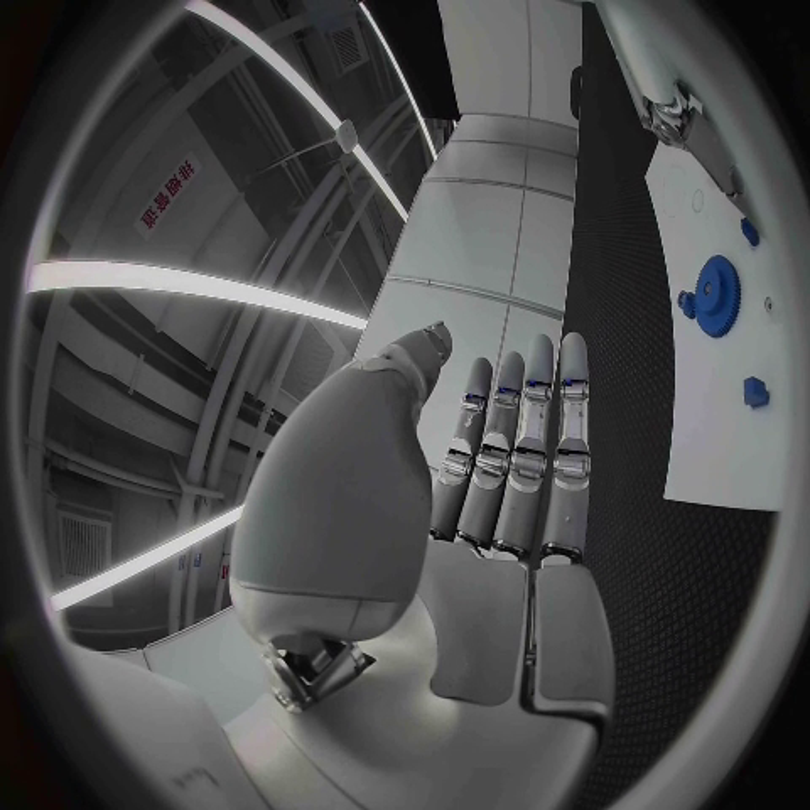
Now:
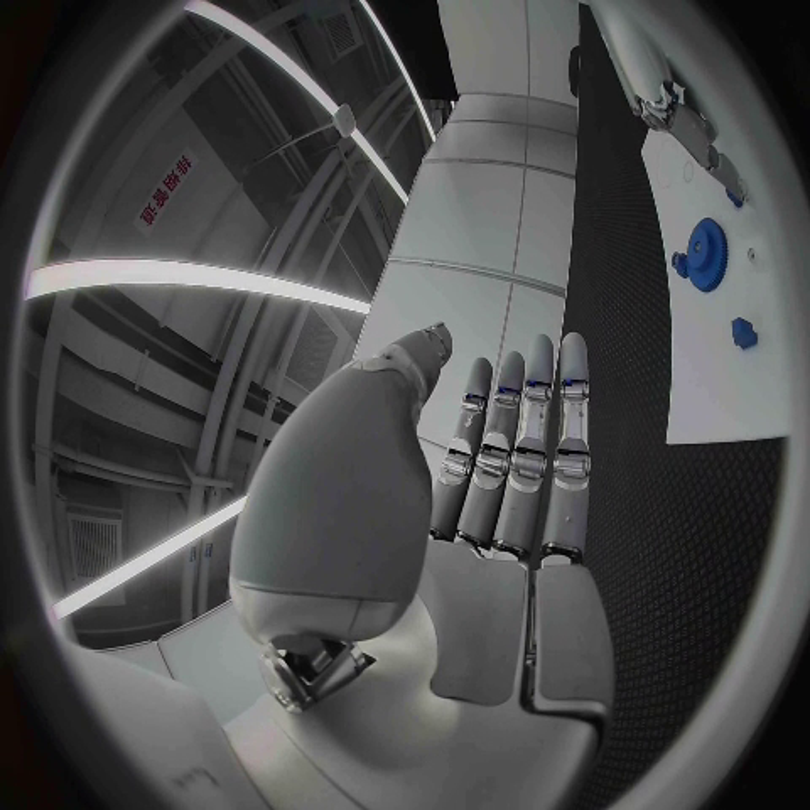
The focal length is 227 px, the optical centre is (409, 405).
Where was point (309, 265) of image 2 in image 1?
[308, 278]
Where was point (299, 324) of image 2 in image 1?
[296, 337]
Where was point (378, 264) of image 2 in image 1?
[377, 280]
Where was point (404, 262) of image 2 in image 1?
[402, 280]
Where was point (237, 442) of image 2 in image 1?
[229, 453]
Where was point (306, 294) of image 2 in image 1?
[303, 308]
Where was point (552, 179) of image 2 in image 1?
[551, 201]
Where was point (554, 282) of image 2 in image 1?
[551, 305]
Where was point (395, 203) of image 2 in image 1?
[395, 220]
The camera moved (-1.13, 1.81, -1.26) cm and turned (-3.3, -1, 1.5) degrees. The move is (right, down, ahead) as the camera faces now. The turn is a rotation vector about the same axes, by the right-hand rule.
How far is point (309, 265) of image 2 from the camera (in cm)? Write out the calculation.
Match in image 1: (308, 278)
Lens distortion: too large to triangulate
Depth by eye ≈ 208.5 cm
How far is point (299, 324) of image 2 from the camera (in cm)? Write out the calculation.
Match in image 1: (296, 337)
Lens distortion: too large to triangulate
Depth by eye ≈ 198.6 cm
